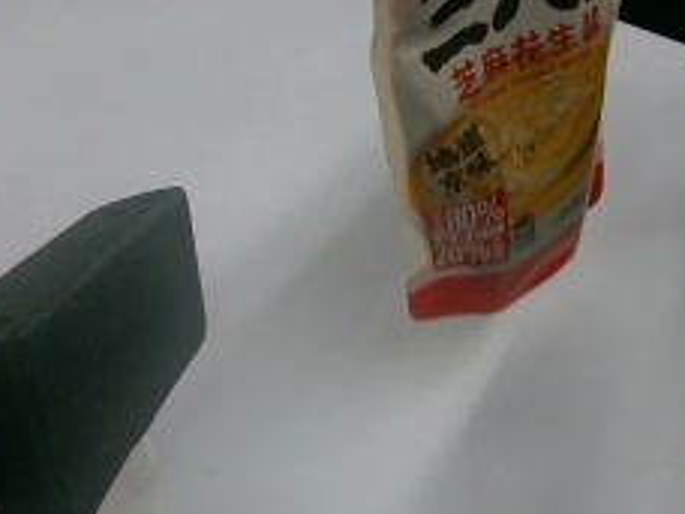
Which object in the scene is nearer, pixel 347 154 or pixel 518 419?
pixel 518 419

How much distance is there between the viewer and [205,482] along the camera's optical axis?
0.219m

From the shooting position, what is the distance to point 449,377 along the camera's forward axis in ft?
0.822

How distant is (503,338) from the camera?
26.5 cm

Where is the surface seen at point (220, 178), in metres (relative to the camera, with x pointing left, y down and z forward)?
(0.057, -0.038, 0.329)

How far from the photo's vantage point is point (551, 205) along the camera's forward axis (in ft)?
0.584

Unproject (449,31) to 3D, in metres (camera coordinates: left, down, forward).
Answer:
(-0.024, -0.050, 0.140)

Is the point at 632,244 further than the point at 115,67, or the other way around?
the point at 115,67

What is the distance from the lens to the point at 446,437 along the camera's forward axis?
0.761 ft

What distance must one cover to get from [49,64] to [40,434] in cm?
37.0

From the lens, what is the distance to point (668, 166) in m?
0.363

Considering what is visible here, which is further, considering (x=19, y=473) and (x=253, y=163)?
(x=253, y=163)

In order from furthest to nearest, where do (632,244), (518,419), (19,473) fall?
1. (632,244)
2. (518,419)
3. (19,473)

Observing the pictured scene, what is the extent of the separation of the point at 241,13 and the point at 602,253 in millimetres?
297

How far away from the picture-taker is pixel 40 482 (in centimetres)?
7.1

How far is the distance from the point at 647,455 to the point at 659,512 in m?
0.022

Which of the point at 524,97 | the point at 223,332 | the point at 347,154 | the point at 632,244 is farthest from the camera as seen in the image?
the point at 347,154

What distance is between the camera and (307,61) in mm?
418

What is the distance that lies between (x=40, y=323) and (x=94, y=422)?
0.048 feet

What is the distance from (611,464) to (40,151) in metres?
0.291

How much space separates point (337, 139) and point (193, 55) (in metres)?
0.117

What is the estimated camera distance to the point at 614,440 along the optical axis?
0.232m

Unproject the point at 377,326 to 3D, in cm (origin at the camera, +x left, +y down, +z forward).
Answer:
(-1.5, 2.8, 26.7)
